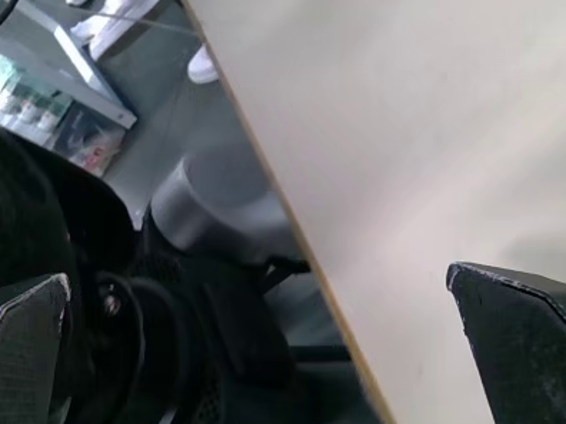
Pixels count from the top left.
Question: Which is farther out, pixel (230, 16) or pixel (526, 293)?
Answer: I'd go with pixel (230, 16).

Question: What's the camera depth reading for pixel (423, 113), in cm?
Answer: It's about 16.4 centimetres away.

Question: Pixel (476, 237) vs pixel (482, 273), which is nearer the lens?
Answer: Closer: pixel (482, 273)

Question: Pixel (42, 300) is how far from the camera, in cm?
Answer: It's 8.8 centimetres away.

Question: How far away from the viewer does pixel (119, 330) sit, in cm?
Answer: 25.4 centimetres, roughly.

Question: Report the point-to-point distance between pixel (482, 273) and pixel (526, 293). In cm, please.
Answer: That's roughly 1.3 centimetres.

Question: distance pixel (476, 237) and pixel (423, 113)
In cm, please.
Answer: roughly 4.1 centimetres

